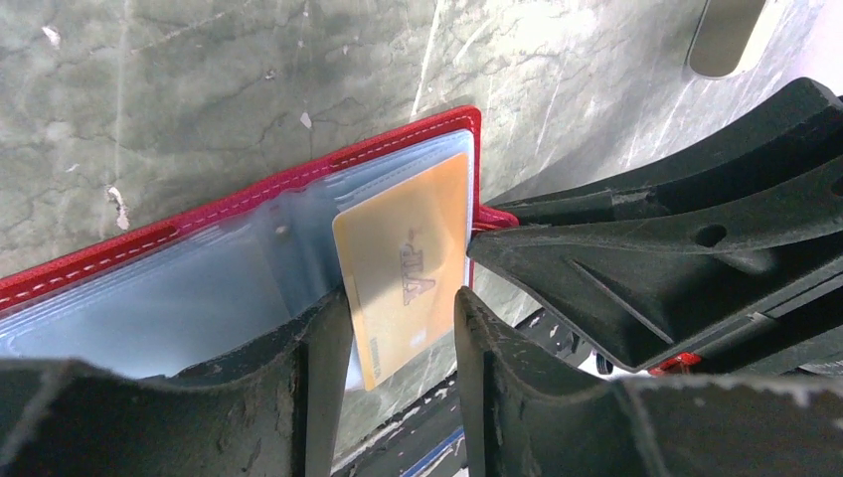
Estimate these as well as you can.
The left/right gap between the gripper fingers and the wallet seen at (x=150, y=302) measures 6.0 cm to the left.
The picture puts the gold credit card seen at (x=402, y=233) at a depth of 13.9 cm.
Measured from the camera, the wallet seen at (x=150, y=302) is 10.4 cm away.
